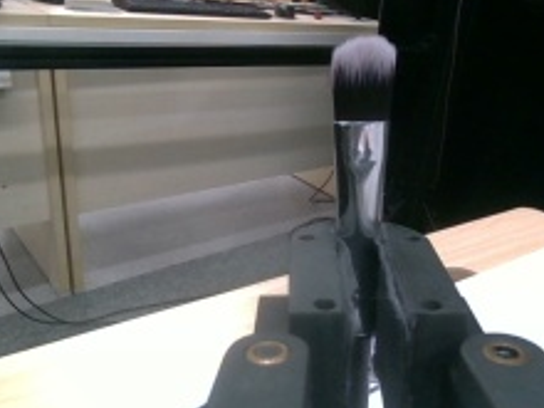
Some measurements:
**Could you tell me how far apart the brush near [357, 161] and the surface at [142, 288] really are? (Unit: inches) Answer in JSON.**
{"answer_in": 62.6}

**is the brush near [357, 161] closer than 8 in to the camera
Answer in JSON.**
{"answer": true}

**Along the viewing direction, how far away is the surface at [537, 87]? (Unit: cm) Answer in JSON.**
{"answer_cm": 138.6}

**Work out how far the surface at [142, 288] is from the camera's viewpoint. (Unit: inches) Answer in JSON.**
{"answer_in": 63.6}

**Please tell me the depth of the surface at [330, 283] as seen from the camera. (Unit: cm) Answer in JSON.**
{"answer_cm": 8.5}

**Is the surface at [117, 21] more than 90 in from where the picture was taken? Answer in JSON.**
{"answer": false}

